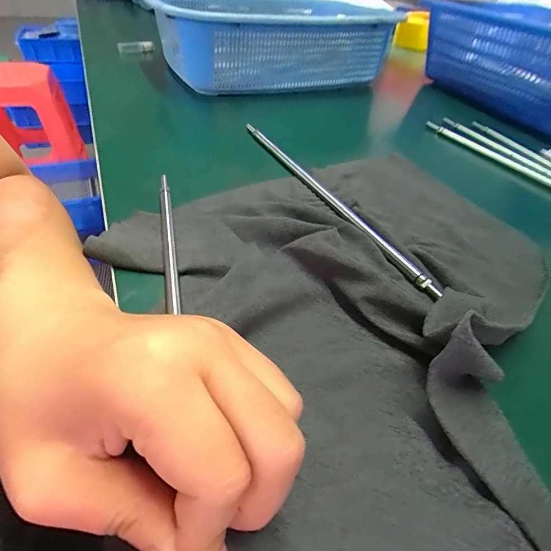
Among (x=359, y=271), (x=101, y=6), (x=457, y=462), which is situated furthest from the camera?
(x=101, y=6)

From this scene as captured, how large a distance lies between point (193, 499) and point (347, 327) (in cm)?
12.0

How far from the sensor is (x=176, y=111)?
508 millimetres

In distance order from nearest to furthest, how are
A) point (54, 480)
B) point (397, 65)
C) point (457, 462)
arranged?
point (54, 480) → point (457, 462) → point (397, 65)

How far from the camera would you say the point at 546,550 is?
0.121 meters

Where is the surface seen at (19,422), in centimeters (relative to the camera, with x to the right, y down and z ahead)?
(-7.6, 4.4, 10.5)

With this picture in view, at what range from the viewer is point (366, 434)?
148mm

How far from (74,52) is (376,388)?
1.932 meters

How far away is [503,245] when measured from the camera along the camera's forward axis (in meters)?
0.252

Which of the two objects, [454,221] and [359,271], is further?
[454,221]

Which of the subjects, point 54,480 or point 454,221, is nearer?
point 54,480

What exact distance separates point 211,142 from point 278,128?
89 mm

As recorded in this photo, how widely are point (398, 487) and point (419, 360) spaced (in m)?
0.062

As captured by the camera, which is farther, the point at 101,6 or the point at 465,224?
the point at 101,6

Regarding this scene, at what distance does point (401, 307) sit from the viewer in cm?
18.4

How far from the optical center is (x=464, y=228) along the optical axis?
0.871 ft

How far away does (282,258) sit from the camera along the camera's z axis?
211 mm

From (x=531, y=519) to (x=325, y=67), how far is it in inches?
20.43

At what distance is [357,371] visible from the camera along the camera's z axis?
17.1 cm

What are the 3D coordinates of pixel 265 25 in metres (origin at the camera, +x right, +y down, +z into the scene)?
(-0.011, -0.281, 0.401)

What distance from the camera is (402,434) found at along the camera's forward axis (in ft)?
0.488

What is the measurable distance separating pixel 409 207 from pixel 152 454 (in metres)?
0.250

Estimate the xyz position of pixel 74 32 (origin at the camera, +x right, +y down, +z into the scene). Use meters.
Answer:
(-0.862, -1.039, 1.524)
